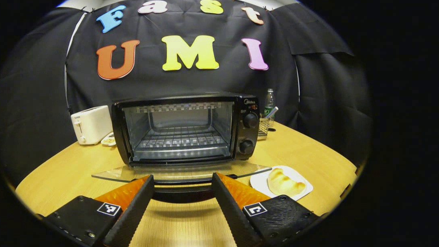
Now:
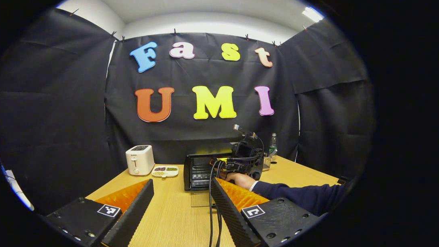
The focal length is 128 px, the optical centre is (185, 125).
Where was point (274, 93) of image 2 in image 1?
[267, 49]
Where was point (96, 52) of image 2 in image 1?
[64, 26]
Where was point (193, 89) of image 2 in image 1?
[163, 39]
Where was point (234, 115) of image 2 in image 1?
[216, 66]
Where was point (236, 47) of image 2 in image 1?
[219, 3]
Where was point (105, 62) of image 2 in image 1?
[71, 32]
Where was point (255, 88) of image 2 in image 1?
[243, 40]
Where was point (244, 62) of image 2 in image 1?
[228, 16]
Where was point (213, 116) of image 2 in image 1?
[188, 66]
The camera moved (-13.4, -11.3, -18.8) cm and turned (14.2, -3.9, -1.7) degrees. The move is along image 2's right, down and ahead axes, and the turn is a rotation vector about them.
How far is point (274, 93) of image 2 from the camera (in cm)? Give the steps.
Same point in image 1: (267, 49)
Lens distortion: too large to triangulate
Estimated depth ≈ 87.7 cm
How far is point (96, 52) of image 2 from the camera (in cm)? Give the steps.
Same point in image 1: (64, 26)
Lens distortion: too large to triangulate
Estimated depth ≈ 68.5 cm
